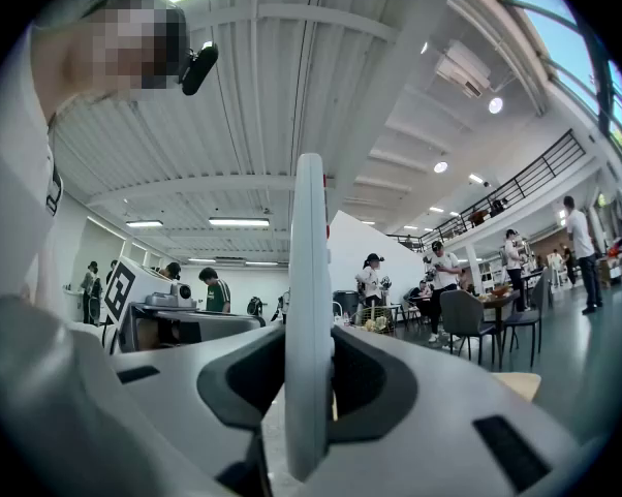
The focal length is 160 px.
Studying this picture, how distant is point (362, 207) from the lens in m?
8.331

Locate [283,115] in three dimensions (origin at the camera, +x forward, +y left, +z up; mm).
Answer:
(1393, 294, 1454)

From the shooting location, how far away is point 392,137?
4640 mm

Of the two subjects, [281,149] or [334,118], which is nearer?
[334,118]

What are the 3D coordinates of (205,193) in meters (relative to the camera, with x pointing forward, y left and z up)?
(2.545, 2.002, 1.044)

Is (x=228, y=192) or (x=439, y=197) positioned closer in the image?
(x=228, y=192)

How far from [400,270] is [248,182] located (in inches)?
187.73

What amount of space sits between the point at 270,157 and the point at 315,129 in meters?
0.725

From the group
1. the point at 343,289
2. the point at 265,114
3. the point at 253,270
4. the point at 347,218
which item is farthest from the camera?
the point at 253,270

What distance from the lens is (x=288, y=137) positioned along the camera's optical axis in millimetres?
1678

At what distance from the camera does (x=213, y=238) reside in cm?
397.6

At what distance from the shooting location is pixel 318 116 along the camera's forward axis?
1.433 meters

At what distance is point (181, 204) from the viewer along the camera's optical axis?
8.930 feet

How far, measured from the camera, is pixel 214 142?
1.581m

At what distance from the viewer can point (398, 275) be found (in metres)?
4.449

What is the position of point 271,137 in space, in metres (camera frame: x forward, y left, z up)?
(1.655, 0.483, 1.355)

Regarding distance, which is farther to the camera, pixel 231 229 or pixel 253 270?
pixel 253 270

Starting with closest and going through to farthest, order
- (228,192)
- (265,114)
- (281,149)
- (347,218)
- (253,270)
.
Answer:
(265,114) → (281,149) → (228,192) → (347,218) → (253,270)

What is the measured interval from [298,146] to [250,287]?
5171mm

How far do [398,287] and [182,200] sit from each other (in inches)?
233.74

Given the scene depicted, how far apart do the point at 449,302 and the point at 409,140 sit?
6114 millimetres

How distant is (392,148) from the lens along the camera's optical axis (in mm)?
5050

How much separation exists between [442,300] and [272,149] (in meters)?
2.603
